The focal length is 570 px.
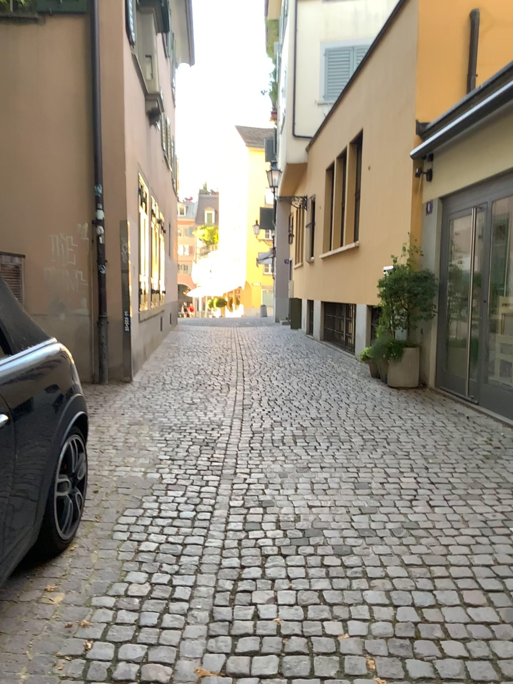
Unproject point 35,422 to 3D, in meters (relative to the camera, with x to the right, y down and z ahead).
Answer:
(-0.86, 0.34, 2.22)

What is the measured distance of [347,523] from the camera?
3.08 m

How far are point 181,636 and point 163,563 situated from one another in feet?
1.81

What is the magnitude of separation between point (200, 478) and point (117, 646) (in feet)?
5.98

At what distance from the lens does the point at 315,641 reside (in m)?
2.10

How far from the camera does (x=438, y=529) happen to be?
2980 millimetres

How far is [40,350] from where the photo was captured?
2348mm

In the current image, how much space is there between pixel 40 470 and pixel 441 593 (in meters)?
1.71

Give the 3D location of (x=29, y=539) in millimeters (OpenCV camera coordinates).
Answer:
(-843, 765, 2119)

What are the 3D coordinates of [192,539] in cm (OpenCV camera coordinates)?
(-32, 105, 292)

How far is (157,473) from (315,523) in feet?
4.31

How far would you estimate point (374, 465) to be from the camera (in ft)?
13.4

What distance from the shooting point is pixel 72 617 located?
222 cm

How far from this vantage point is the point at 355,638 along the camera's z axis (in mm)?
2105

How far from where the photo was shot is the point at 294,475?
3916 mm

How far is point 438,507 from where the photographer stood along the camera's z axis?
327cm
